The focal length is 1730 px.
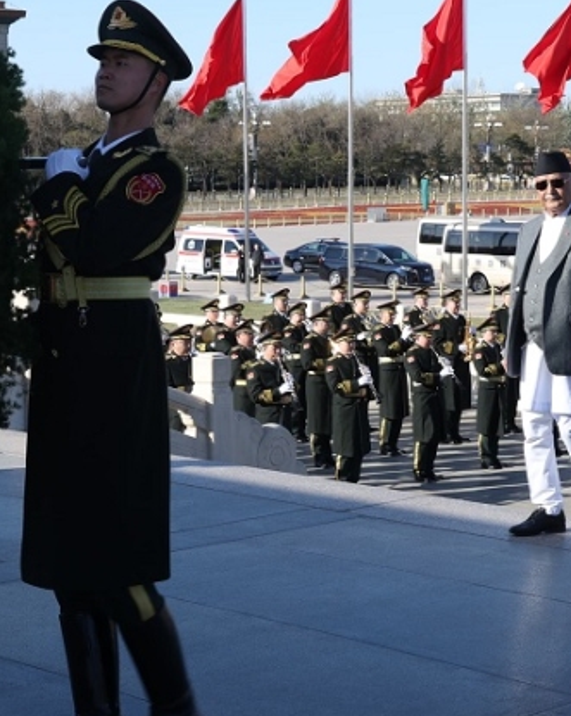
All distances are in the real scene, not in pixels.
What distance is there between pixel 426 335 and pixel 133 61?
16926mm

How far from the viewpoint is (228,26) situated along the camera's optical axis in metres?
30.5

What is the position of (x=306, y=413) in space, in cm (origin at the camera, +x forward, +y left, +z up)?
(2029, -24, -65)

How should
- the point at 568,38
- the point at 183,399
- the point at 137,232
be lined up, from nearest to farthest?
the point at 137,232 → the point at 183,399 → the point at 568,38

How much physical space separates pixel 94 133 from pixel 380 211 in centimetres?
1509

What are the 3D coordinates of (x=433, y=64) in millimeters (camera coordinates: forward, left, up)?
(29401, -2498, 4946)

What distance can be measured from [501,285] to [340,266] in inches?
211

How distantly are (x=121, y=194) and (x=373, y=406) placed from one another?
21379 mm

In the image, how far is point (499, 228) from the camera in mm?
43214

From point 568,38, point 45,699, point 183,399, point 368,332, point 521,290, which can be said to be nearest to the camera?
point 45,699

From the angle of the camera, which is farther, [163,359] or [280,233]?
[280,233]

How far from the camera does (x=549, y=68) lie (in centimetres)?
2778

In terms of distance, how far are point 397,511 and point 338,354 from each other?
37.3 feet

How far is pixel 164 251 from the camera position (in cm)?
410

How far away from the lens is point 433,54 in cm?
2945

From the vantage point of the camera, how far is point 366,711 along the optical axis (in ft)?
15.5

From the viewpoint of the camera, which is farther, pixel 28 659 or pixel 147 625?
pixel 28 659

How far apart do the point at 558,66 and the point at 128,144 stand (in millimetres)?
24526

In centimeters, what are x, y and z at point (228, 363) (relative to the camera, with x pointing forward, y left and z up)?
(1710, 56, -5)

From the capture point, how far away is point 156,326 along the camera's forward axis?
167 inches

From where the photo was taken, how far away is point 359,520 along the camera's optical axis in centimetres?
742

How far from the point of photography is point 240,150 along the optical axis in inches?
3041

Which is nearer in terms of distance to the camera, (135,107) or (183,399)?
(135,107)
